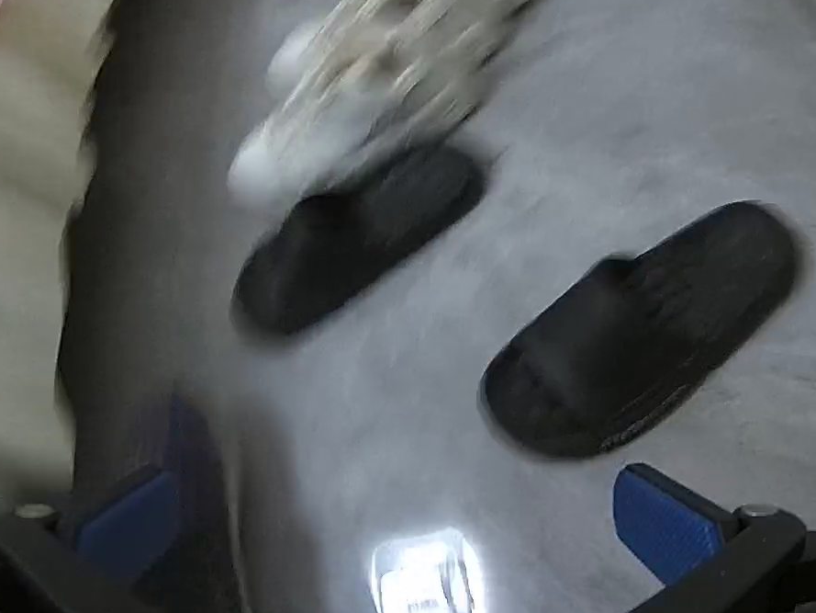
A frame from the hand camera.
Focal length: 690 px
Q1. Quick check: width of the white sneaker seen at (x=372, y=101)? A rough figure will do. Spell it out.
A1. One hundred sixteen millimetres.

